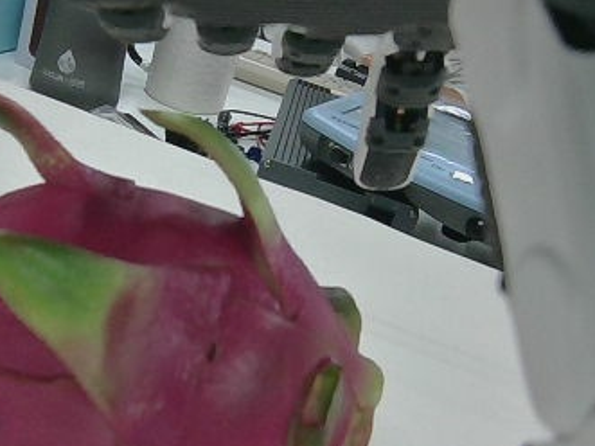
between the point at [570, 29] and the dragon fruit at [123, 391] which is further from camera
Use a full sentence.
Comparing the dragon fruit at [123, 391] and the point at [570, 29], the more distant object is the dragon fruit at [123, 391].
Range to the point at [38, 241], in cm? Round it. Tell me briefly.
The point at [38, 241] is at a depth of 16 centimetres.
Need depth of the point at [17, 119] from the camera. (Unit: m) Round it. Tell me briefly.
The point at [17, 119] is at a depth of 0.22 metres.
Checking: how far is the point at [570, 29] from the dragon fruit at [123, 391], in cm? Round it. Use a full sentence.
The direct distance between the point at [570, 29] and the dragon fruit at [123, 391] works out to 13 centimetres.
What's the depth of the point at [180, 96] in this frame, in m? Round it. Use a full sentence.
Looking through the camera, the point at [180, 96] is about 0.81 metres away.
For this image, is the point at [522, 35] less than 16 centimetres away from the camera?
Yes
